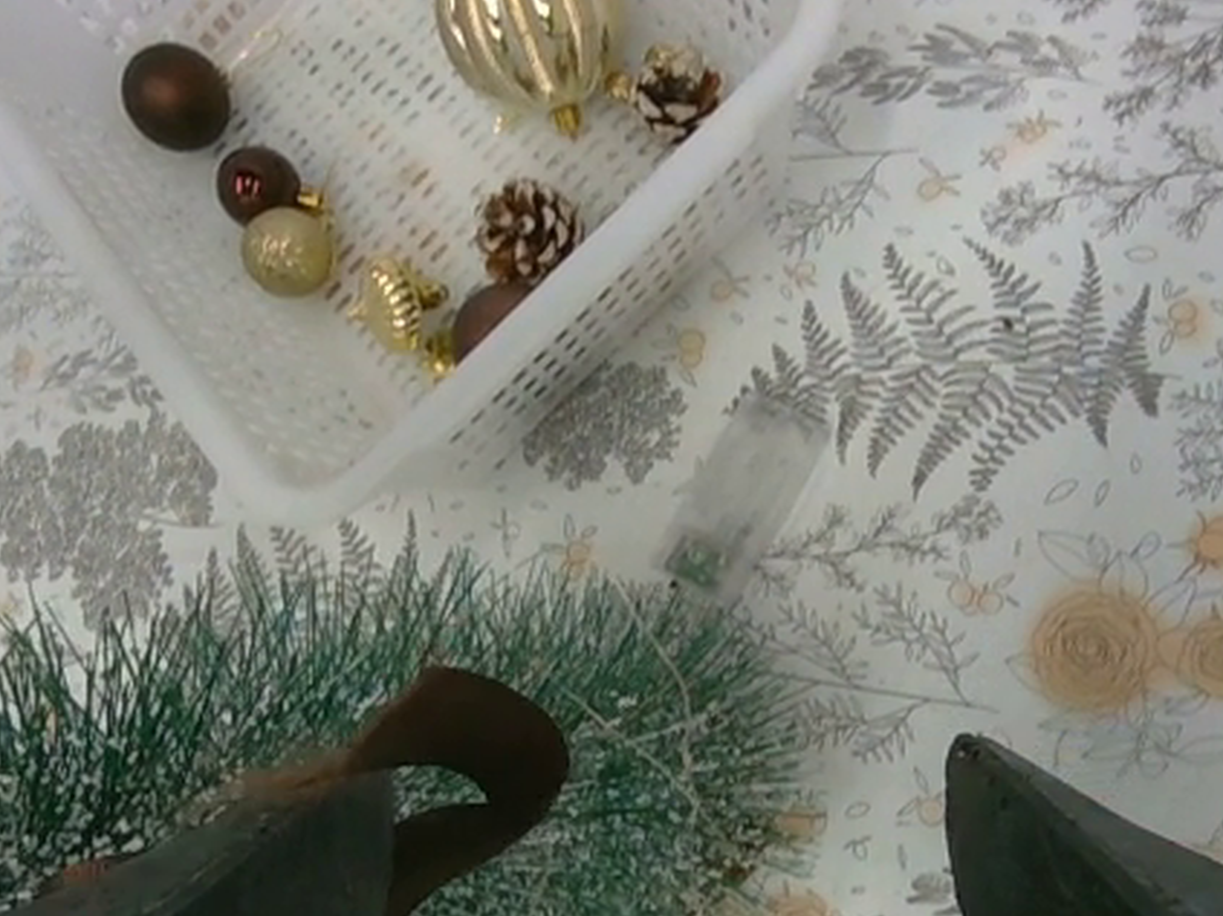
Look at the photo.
Query: Which half of the frame is the worse place to drop a tool that must not touch the part of the basket at (313,10), left or right?
Result: left
Query: Suppose a pointer is wrongly resting on the scaly pine cone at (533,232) instead of the smooth brown ball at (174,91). To fix it, should it slide right or left in the picture?
Result: left
Query: Would it be wrong to deny that the smooth brown ball is to the left of the scaly pine cone, from the camera's perspective?
Result: yes
Query: From the point of view of a person staring straight into this camera, is the basket at (313,10) toward their right or left?
Result: right
